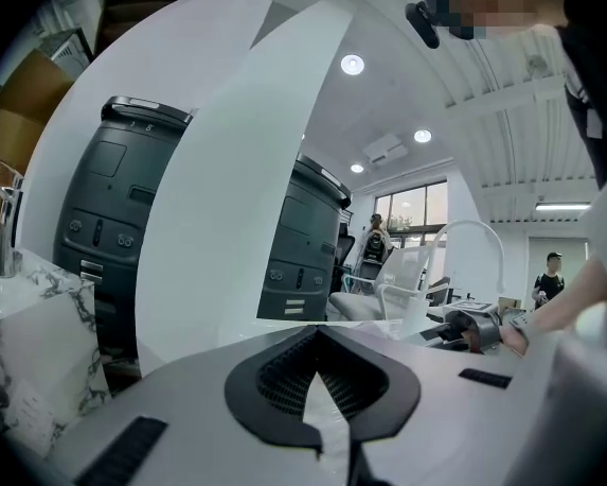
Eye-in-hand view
the point at (399, 127) vs the point at (251, 320) farther: point at (399, 127)
closest between the point at (381, 190) and the point at (286, 203): point at (286, 203)
d(the point at (399, 127), the point at (297, 281)) (cm): 581.3
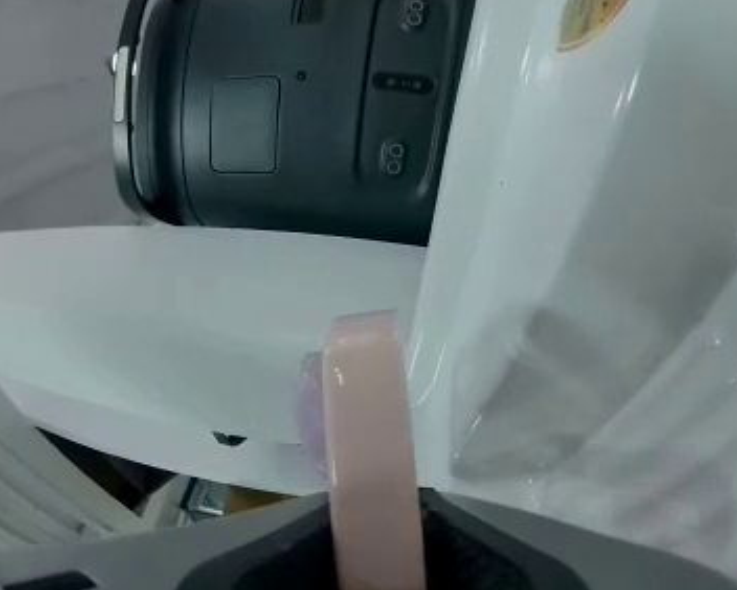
the point at (304, 270) vs the point at (380, 555) farther: point at (304, 270)
closest between the point at (375, 224) and the point at (266, 432): point at (266, 432)
d(the point at (304, 270), the point at (359, 540)) (cm): 35.5
